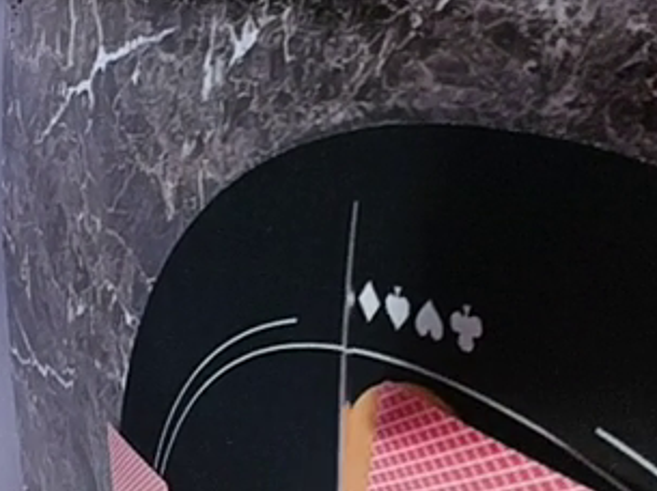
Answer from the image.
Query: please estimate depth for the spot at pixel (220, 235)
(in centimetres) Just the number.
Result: 23.6
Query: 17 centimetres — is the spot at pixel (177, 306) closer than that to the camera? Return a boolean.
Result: false
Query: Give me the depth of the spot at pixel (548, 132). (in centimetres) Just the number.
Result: 12.6
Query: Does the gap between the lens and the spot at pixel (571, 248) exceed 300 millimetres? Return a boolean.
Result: false
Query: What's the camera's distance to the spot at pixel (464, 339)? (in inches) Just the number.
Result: 5.7
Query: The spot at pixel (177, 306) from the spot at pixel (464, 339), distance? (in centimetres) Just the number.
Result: 15.4
